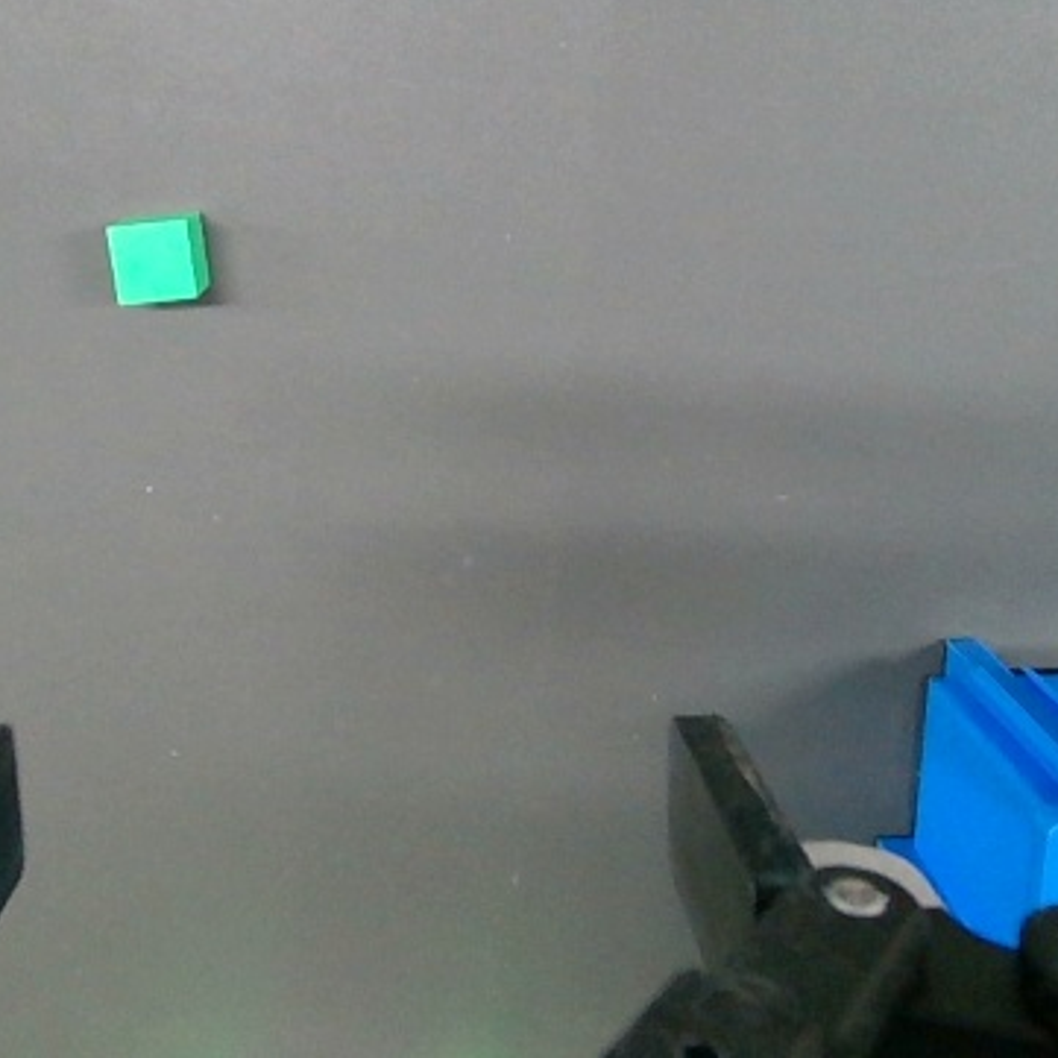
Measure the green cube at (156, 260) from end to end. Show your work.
Real size ≈ 4.2 cm
Opposite edges: (111, 267), (207, 253)
Size in the image = sqrt((207 - 111)^2 + (267 - 253)^2) = 97 px
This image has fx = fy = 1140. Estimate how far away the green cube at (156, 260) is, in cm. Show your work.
Depth = focal length * real size / size in the image = 1140 * 4.2 / 97 = 49.4 cm
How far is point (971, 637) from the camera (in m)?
0.57
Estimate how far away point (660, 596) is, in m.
0.57
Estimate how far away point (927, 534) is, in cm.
56.1
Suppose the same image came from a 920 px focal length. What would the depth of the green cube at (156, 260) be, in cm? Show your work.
Depth = focal length * real size / size in the image = 920 * 4.2 / 97 = 39.8 cm
